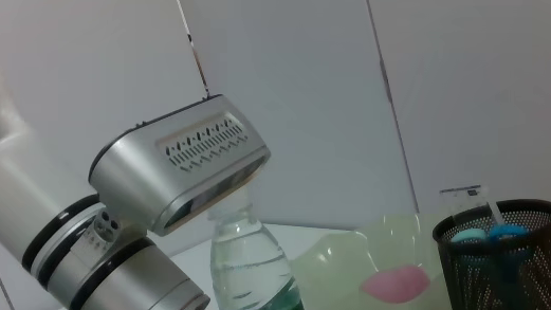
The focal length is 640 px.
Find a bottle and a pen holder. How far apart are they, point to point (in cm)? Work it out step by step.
Bottle: pixel (257, 296), depth: about 45.1 cm
Pen holder: pixel (509, 289), depth: about 41.6 cm
Offset across the image: about 16.3 cm
Depth offset = 45.1 - 41.6 = 3.5 cm
Distance = sqrt(offset across the image^2 + depth offset^2) = sqrt(16.3^2 + 3.5^2) = 16.7 cm
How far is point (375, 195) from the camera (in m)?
0.822
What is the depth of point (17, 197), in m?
0.322
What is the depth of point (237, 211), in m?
0.445
